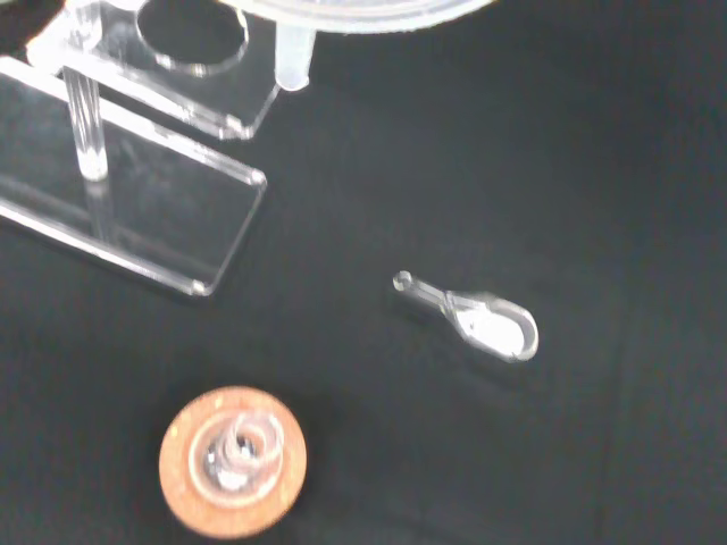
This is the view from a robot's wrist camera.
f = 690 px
Is it the spot at pixel <130, 528> or the spot at pixel <645, 442> that's farther from the camera?
[A] the spot at pixel <645, 442> [B] the spot at pixel <130, 528>
[A]
Please report the distance between the lens and the spot at pixel <17, 433>.
[A] 196 millimeters [B] 739 millimeters [C] 1437 millimeters [D] 380 millimeters
[D]
The spot at pixel <471, 211> vs the spot at pixel <102, 277>: is the first one nearer the camera?
[A] No [B] Yes
[A]
What is the depth value of the spot at pixel <236, 102>?
[A] 466 millimeters [B] 221 millimeters
[A]
what is distance between the spot at pixel <645, 442> and the spot at pixel <102, 277>
[A] 143 millimeters [B] 375 millimeters [C] 89 millimeters [D] 232 millimeters
[B]
Tell me the distance between the camera and the spot at pixel <237, 201>.
[A] 916 millimeters [B] 119 millimeters [C] 464 millimeters [D] 235 millimeters
[C]
Tell me how far it is between the spot at pixel <471, 211> and the spot at pixel <130, 528>.
[A] 856 millimeters [B] 512 millimeters [C] 307 millimeters
[C]
Please estimate how far the spot at pixel <237, 201> lies from the spot at pixel <17, 433>.
[A] 87 millimeters [B] 190 millimeters
[B]
